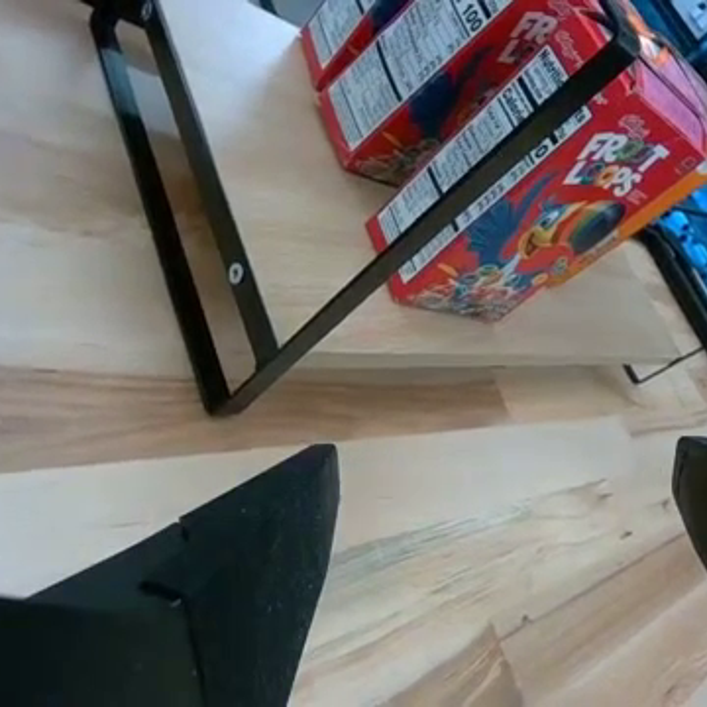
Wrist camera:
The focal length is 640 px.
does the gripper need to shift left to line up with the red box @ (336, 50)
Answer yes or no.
Yes.
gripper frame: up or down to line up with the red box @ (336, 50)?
up
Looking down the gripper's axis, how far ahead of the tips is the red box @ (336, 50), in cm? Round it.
20
